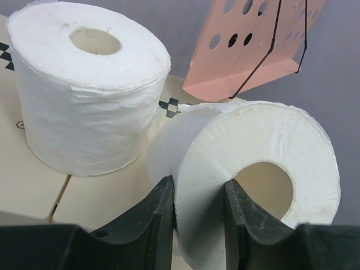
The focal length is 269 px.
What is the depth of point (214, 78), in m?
0.377
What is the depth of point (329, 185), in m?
0.157
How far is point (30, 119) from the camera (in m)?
0.208
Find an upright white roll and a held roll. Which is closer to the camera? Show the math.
Upright white roll: pixel (88, 87), depth ~ 17.2 cm
Held roll: pixel (263, 155), depth ~ 14.2 cm
Compare the depths: 14.2 < 17.2
Closer: held roll
